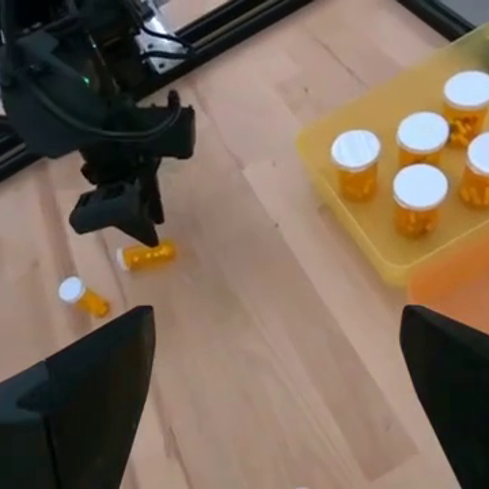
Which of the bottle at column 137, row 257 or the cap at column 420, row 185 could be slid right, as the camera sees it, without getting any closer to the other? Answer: The cap
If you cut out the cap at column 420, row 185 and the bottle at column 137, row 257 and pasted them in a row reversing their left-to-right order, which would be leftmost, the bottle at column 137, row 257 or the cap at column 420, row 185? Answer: The cap
